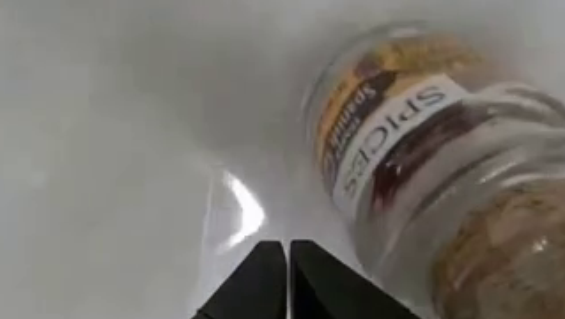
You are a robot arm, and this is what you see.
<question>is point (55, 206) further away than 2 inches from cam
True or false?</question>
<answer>True.</answer>
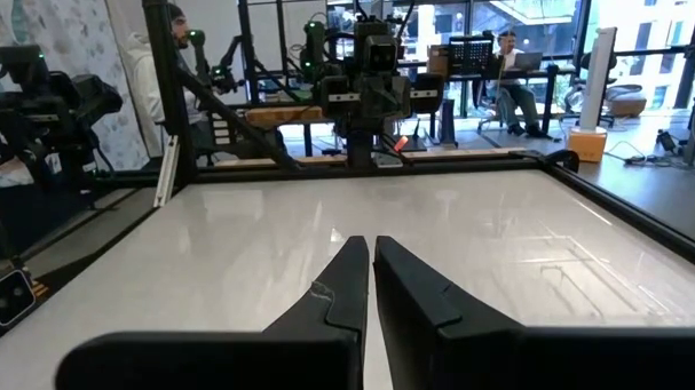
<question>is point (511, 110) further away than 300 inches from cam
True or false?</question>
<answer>False.</answer>
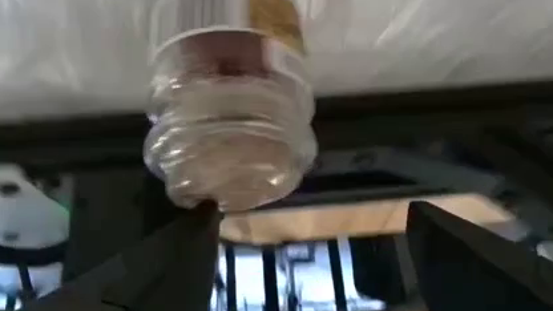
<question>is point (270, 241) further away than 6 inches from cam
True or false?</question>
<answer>True.</answer>
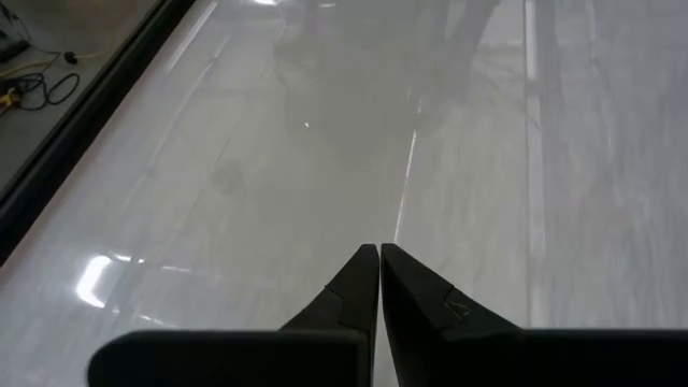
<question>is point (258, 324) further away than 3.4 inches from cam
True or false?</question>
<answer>True.</answer>
